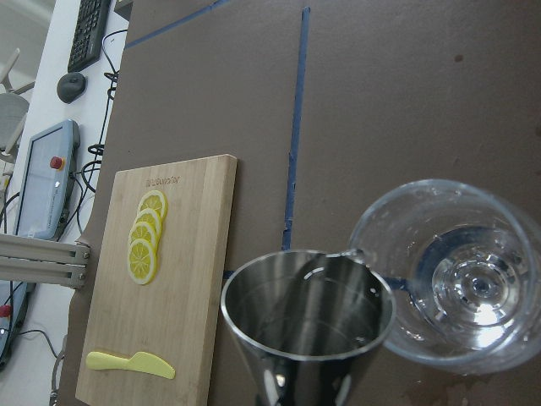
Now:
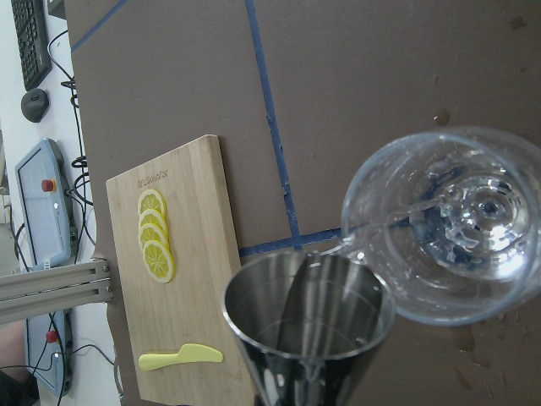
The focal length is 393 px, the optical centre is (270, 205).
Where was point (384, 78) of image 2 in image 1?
[408, 147]
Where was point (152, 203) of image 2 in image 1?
[154, 204]
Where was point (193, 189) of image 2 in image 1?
[198, 201]
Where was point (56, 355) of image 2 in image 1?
[2, 331]
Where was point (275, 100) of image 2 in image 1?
[301, 140]
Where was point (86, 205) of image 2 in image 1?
[87, 190]
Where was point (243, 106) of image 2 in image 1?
[270, 139]
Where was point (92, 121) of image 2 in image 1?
[122, 114]
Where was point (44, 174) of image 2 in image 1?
[56, 152]
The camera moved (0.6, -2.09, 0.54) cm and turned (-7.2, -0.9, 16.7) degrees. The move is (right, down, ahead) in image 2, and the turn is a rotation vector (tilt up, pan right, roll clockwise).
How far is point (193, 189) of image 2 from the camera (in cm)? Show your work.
In image 1: (198, 201)
Lens distortion: small
With the camera's turn undone = (198, 201) rotated by (7.2, 0.9, -16.7) degrees = (199, 172)
Parallax in y = 172 - 189 = -17 px
Pixels from centre = 172 - 205 = -33 px
Depth = (focal length · move down - pixels from centre · move ahead) / parallax = (393 · (-2.09) - (-33) · 0.54) / (-17) = (-821.37 - (-17.82)) / (-17) = -803.55 / (-17) = 47.3 cm
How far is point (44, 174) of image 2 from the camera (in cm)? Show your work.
In image 1: (56, 152)
Lens distortion: small
With the camera's turn undone = (56, 152) rotated by (7.2, 0.9, -16.7) degrees = (47, 166)
Parallax in y = 166 - 174 = -8 px, too small to triangulate
Depth ≈ 96.1 cm
